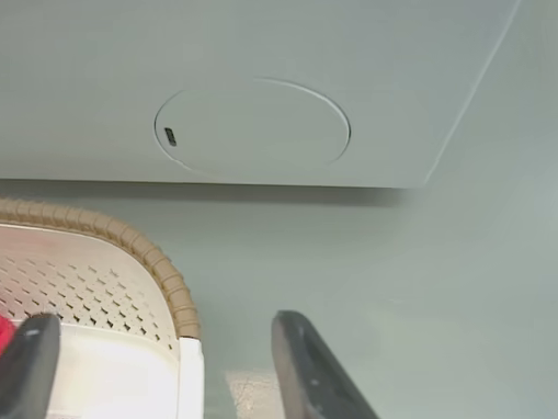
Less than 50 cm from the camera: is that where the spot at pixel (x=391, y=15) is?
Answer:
yes
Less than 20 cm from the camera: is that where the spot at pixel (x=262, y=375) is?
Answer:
no
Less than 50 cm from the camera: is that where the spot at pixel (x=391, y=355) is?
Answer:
yes
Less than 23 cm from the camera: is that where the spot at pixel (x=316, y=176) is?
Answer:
no
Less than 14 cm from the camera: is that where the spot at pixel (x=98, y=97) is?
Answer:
no
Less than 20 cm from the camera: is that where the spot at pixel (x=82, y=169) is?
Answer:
no
